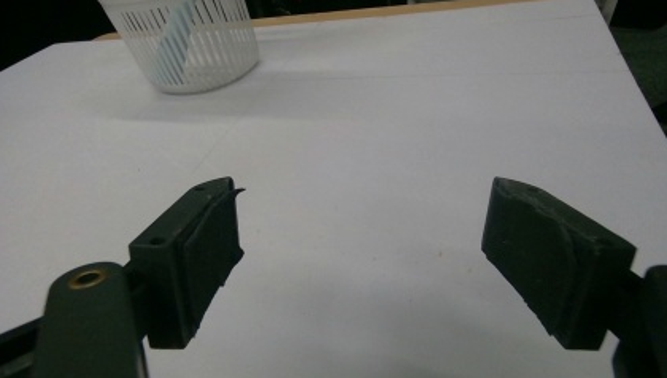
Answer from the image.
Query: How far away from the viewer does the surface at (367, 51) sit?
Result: 13.3 inches
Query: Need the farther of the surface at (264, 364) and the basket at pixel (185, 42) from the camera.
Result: the basket at pixel (185, 42)
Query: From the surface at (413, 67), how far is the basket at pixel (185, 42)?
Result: 7.9 inches
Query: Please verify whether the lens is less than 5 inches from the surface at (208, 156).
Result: no
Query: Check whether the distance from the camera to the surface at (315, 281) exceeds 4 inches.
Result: yes
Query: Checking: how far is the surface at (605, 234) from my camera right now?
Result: 2.7 inches
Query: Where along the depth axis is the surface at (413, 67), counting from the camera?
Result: 11.7 inches
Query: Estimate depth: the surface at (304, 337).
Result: 5.7 inches
